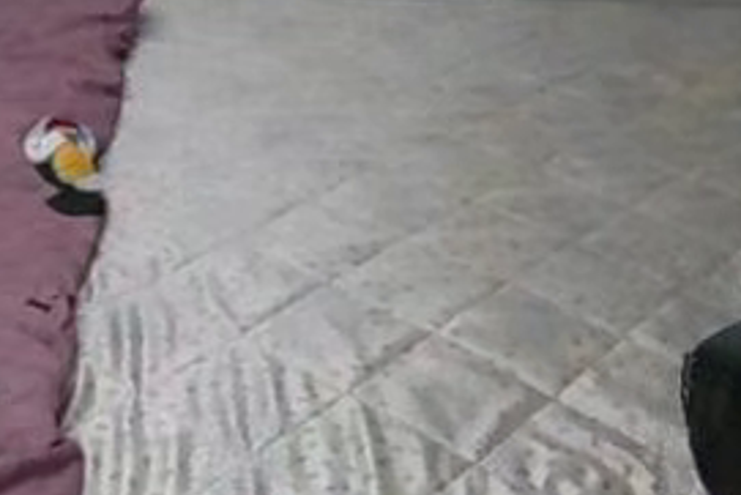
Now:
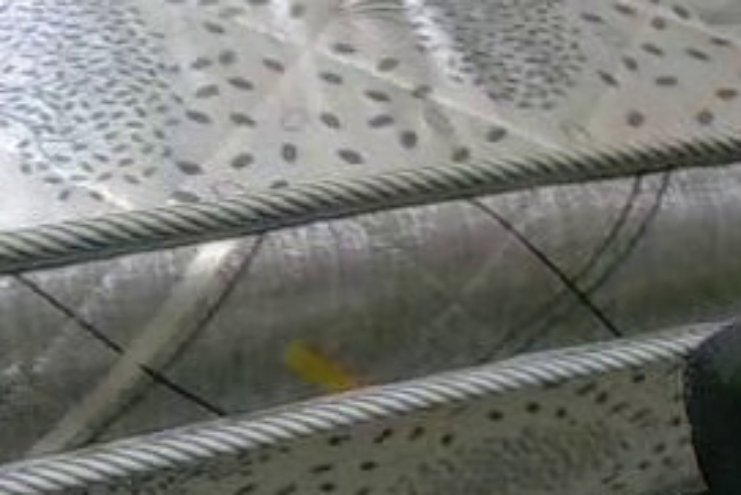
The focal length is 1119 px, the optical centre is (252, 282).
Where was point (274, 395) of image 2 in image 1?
out of view
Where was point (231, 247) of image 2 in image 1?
out of view
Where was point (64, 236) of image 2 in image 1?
out of view
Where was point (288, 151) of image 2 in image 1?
out of view
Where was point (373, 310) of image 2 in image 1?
out of view
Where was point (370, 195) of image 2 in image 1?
out of view
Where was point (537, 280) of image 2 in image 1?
out of view
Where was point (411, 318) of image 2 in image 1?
out of view
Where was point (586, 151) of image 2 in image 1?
out of view
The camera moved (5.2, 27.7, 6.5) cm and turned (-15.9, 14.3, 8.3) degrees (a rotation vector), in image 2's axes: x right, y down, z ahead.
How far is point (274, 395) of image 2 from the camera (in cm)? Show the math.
In image 1: out of view, so can't triangulate
Estimated depth ≈ 34.9 cm
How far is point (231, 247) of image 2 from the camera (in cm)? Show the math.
In image 1: out of view, so can't triangulate
Estimated depth ≈ 32.7 cm
